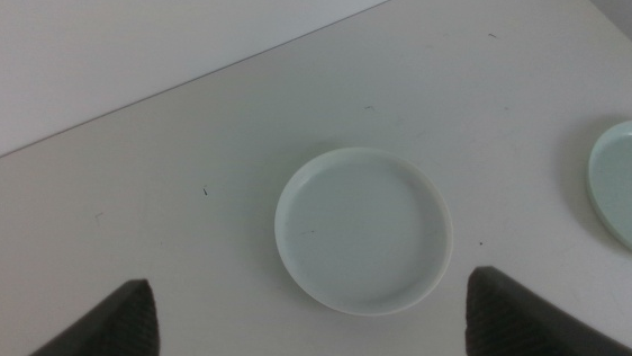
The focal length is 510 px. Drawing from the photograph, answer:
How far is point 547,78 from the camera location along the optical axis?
0.704m

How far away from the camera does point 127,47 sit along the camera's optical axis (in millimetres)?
536

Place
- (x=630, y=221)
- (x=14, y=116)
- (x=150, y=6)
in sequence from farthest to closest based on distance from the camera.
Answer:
(x=630, y=221) → (x=14, y=116) → (x=150, y=6)

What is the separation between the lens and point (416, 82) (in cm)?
68.8

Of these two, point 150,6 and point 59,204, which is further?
point 59,204

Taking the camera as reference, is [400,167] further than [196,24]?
Yes

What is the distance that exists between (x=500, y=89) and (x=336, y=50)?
0.225m

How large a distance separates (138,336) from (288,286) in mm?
436

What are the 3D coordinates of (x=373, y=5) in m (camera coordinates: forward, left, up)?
(0.716, -0.080, 0.241)

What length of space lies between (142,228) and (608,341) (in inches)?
20.57

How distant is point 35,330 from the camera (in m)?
0.488

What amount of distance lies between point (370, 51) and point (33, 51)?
1.366ft

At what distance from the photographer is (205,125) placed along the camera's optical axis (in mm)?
624

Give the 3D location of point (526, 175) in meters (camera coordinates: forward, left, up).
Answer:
(0.621, -0.252, 0.003)

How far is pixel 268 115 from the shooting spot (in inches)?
25.29

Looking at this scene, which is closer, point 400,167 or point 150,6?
point 150,6

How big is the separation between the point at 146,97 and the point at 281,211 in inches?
8.89

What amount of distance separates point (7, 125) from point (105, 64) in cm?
12.7

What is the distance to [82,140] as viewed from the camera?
0.596 m

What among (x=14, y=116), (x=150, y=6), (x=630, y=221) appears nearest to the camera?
(x=150, y=6)

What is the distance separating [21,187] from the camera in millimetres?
560

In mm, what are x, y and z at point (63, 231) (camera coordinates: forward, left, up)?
(540, 271, -57)

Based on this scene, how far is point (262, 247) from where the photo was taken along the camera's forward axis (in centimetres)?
55.2
